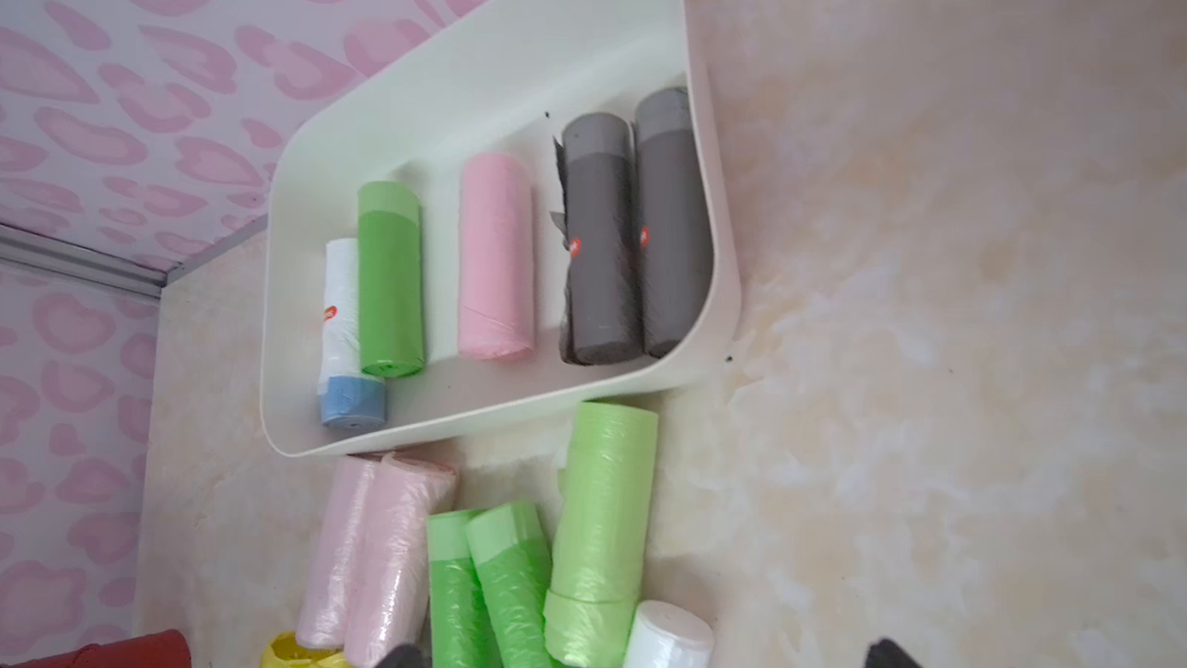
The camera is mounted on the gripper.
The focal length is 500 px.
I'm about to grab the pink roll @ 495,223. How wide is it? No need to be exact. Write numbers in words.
Five centimetres
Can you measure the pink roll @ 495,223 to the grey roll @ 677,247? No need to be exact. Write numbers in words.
Fourteen centimetres
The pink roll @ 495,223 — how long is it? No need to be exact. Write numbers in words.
Thirteen centimetres
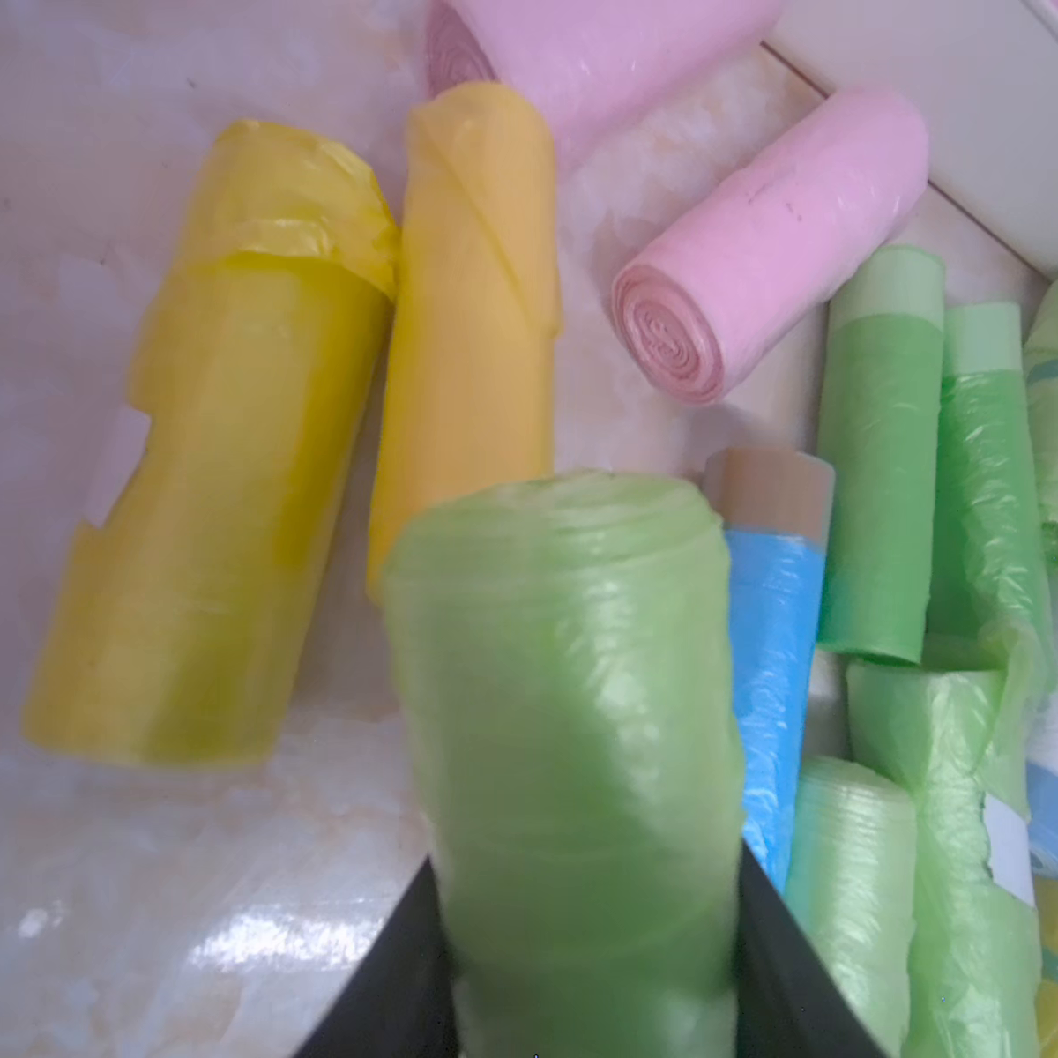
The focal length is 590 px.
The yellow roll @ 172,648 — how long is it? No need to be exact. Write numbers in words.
Thirteen centimetres
